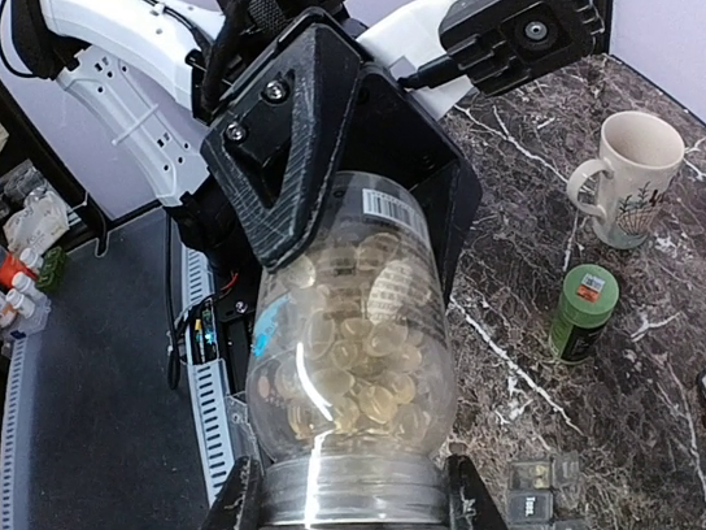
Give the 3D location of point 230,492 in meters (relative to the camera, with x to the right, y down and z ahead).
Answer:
(-0.024, 0.044, 0.076)

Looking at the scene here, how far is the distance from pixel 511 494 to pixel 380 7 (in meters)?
0.649

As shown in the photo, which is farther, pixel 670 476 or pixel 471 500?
pixel 670 476

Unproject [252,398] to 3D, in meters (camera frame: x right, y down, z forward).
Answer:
(-0.022, 0.029, 0.094)

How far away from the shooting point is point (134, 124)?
1.300ft

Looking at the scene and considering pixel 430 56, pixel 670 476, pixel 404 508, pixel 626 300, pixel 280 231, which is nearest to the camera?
pixel 404 508

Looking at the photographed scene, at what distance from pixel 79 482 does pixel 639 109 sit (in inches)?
38.08

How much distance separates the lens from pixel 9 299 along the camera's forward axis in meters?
0.573

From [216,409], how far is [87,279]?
37.2 cm

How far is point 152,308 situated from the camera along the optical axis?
57.8 centimetres

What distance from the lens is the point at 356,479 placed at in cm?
7.1

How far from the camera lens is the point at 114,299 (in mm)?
607

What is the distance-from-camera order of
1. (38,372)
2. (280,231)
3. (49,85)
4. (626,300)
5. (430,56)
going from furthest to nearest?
(38,372) > (49,85) > (626,300) > (430,56) > (280,231)

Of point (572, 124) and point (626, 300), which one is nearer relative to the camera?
point (626, 300)

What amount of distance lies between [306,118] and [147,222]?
2.202ft

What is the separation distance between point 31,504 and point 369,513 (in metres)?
0.628

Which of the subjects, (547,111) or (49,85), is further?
(547,111)

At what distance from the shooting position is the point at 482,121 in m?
0.645

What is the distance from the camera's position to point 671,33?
21.18 inches

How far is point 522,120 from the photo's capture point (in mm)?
628

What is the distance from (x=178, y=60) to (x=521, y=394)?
1.341 ft

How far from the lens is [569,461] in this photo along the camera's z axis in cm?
34.8

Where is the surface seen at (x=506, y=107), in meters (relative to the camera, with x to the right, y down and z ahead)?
(0.247, -0.251, 0.653)
